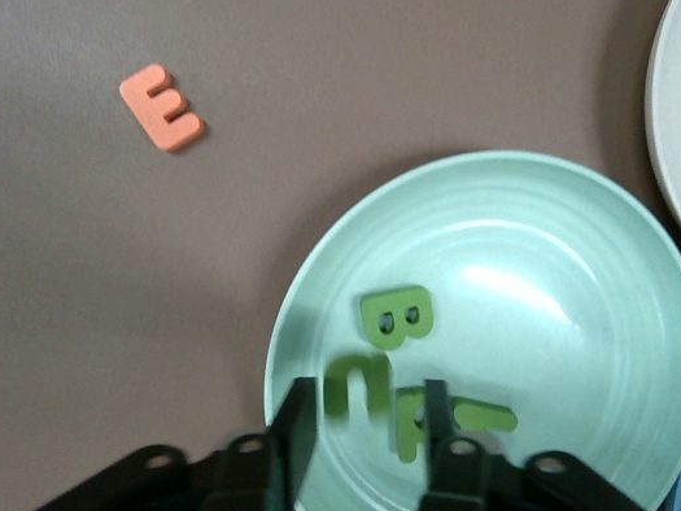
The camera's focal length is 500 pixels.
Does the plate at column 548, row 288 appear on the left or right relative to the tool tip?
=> right
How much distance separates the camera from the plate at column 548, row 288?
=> about 0.239 metres
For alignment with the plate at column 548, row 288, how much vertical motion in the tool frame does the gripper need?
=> 0.029 metres up
